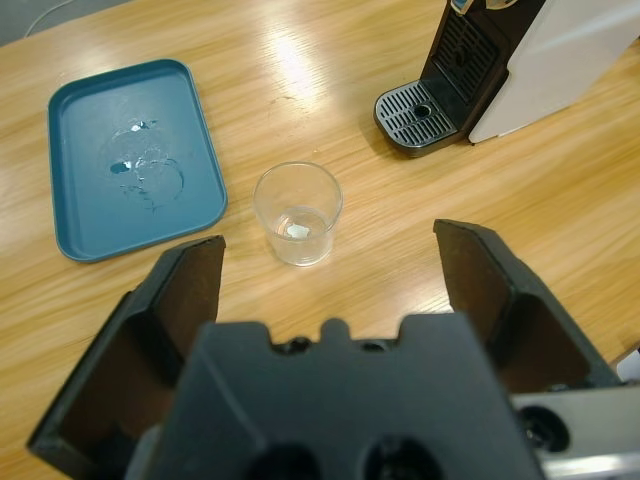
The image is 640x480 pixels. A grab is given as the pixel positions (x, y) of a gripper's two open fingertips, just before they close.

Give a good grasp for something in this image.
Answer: [[195, 137], [219, 131]]

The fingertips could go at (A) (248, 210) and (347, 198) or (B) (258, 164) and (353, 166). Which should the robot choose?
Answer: A

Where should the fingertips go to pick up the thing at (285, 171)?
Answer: [[250, 203], [350, 214]]

